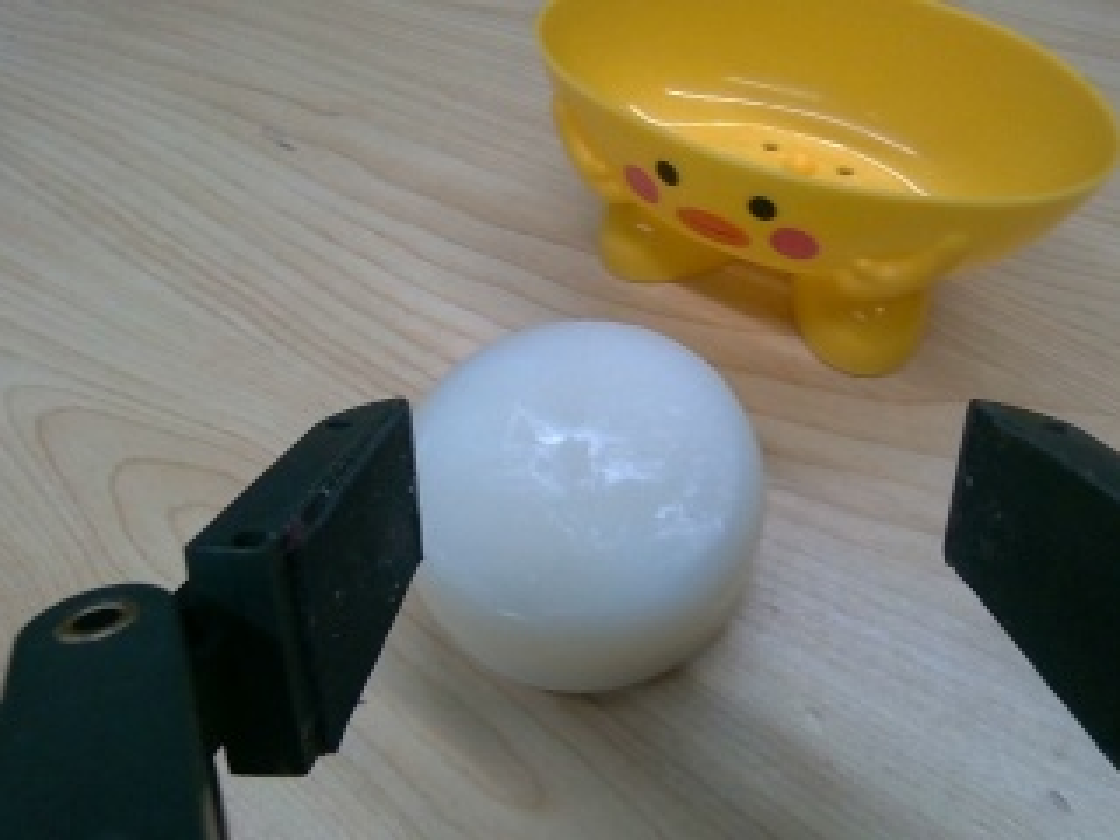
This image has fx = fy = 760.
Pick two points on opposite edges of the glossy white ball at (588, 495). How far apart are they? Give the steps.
Real size ≈ 6.5 cm
Opposite edges: (588, 323), (588, 691)
Apparent size = 691 − 323 = 368 px
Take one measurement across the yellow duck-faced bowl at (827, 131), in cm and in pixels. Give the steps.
Real size ≈ 9.8 cm
Opposite edges: (593, 189), (1093, 189)
Apparent size = 1093 − 593 = 500 px
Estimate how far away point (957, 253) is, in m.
0.142
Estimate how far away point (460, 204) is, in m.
0.224
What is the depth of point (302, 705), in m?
0.067
